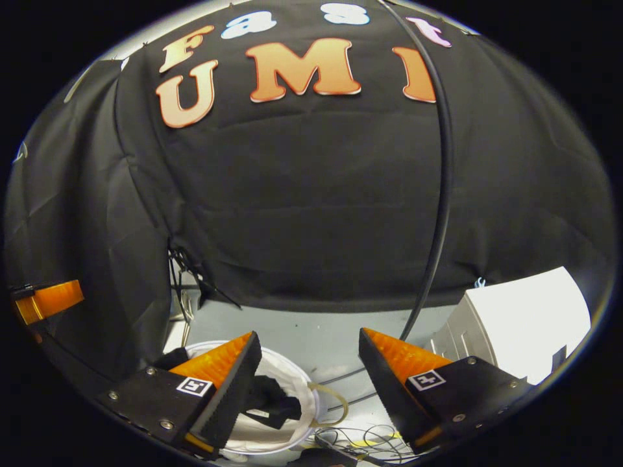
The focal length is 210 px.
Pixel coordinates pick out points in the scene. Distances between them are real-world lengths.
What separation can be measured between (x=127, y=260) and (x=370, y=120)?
3.742 ft

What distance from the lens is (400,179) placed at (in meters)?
0.68

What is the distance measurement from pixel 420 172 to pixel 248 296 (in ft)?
3.36

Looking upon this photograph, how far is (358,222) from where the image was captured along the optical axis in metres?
0.77

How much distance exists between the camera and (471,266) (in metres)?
0.85

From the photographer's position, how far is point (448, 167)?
9.08 inches

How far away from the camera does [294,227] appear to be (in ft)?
2.61

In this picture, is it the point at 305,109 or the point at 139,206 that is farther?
the point at 139,206

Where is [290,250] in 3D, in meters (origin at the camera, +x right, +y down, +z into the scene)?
(-0.086, 0.077, 0.845)

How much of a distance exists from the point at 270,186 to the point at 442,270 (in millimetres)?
913

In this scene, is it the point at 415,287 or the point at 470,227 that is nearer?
the point at 470,227

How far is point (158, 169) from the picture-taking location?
744mm

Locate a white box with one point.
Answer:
(522,318)

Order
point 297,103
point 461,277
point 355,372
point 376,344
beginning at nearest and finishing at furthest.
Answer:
point 376,344, point 297,103, point 355,372, point 461,277

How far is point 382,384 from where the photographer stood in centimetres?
8.5

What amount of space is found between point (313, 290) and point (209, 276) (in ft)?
1.80

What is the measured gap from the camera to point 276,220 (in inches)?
30.97

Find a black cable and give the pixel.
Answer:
[445,194]

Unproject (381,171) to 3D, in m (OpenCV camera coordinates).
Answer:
(0.250, -0.249, 0.674)
